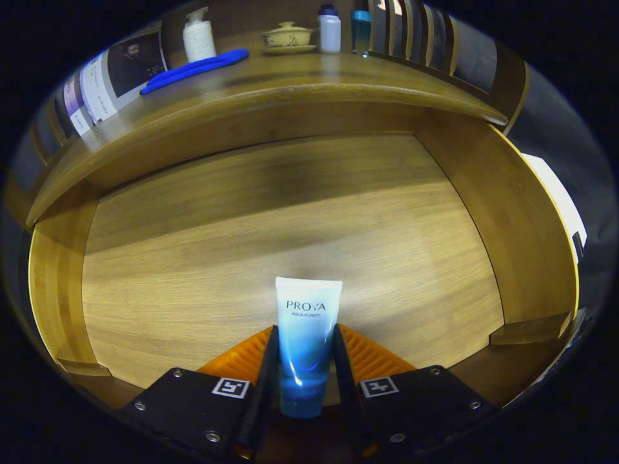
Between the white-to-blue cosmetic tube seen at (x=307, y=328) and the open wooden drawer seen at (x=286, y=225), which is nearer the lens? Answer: the white-to-blue cosmetic tube
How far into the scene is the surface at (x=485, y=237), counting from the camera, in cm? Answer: 16.6 cm
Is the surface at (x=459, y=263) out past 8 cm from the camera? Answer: yes
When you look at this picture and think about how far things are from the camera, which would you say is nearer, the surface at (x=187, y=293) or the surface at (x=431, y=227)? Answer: the surface at (x=187, y=293)
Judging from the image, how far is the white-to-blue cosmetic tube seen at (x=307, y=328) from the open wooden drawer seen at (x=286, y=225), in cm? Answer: 10.0 cm
